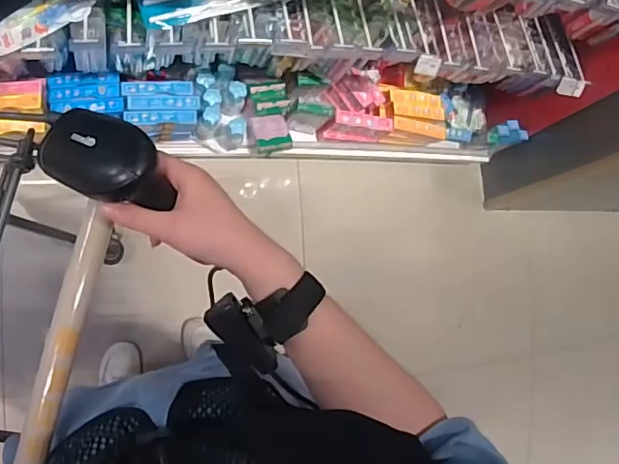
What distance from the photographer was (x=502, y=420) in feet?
5.96

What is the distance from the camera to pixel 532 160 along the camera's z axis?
62.47 inches

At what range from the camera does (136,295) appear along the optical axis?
1.32 meters

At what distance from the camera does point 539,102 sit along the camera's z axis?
1421mm

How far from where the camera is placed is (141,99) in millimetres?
1184

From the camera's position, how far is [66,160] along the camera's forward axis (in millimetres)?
387

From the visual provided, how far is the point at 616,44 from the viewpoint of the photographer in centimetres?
111.4

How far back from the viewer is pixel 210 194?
0.41 metres

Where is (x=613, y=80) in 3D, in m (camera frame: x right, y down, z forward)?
(0.750, -0.346, 1.158)

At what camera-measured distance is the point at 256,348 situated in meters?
0.44

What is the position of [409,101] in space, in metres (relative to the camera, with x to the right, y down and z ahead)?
(0.267, -0.328, 1.395)
